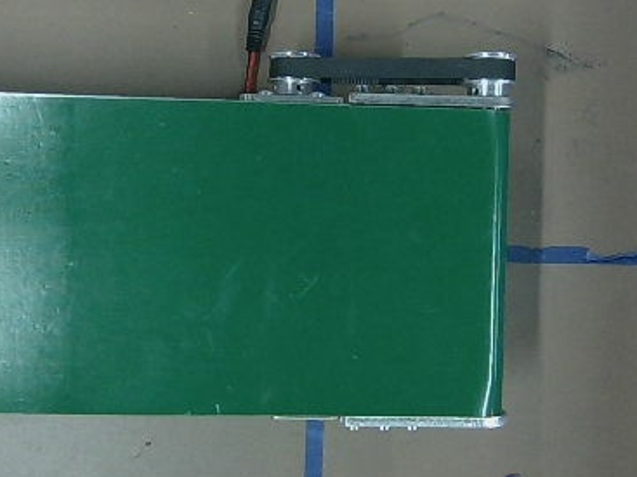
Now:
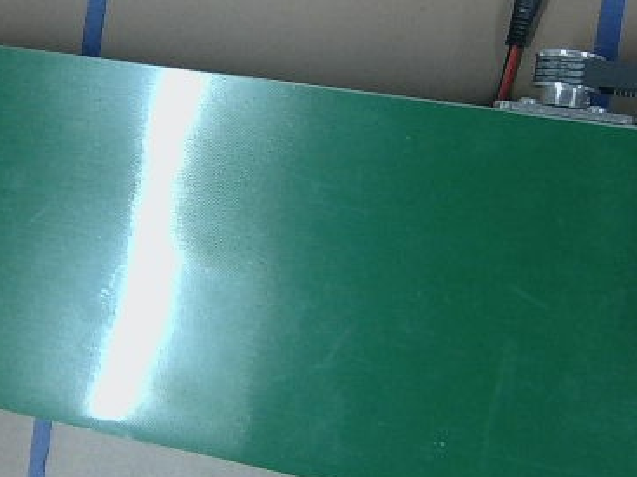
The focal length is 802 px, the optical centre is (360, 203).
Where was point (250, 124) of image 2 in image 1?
[40, 132]
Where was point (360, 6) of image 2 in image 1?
[121, 27]
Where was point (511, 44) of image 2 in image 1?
[250, 50]
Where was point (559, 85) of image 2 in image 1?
[289, 79]
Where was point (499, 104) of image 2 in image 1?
[243, 97]
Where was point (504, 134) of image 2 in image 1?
[250, 119]
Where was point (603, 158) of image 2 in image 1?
[325, 130]
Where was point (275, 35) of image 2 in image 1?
[48, 57]
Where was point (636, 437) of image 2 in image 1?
[375, 333]
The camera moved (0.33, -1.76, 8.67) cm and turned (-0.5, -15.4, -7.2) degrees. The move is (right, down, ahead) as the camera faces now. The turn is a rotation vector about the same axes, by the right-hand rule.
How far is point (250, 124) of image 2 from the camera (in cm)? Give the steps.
Same point in image 1: (40, 132)
Lens distortion: small
With the camera's turn undone = (40, 132) rotated by (0.5, 15.4, 7.2) degrees = (281, 106)
Disparity in x = 281 − 250 = 31 px
Pixels from centre = 281 − 360 = -79 px
Depth = (focal length × move right − pixels from centre × move ahead) ÷ disparity = (802 × 0.33 − (-79) × 8.67) ÷ 31 = (264.66 − (-684.93)) ÷ 31 = 949.59 ÷ 31 = 30.6 cm
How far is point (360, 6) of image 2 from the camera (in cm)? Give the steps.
Same point in image 1: (121, 27)
Lens distortion: small
With the camera's turn undone = (121, 27) rotated by (0.5, 15.4, 7.2) degrees = (366, 12)
Disparity in x = 366 − 360 = 6 px, too small to triangulate
Depth ≈ 36.9 cm
